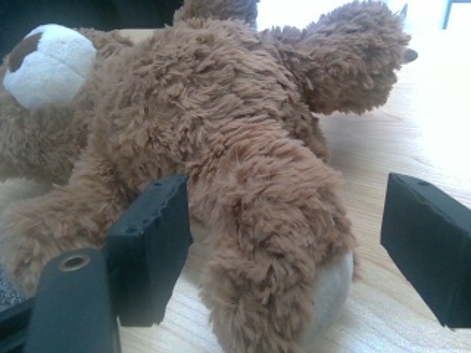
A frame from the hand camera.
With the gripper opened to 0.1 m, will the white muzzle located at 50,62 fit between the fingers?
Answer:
yes
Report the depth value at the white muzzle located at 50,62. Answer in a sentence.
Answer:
Measured from the camera, the white muzzle located at 50,62 is 0.221 m away.
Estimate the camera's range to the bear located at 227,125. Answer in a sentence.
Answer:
Seen from the camera, the bear located at 227,125 lies at a depth of 0.171 m.
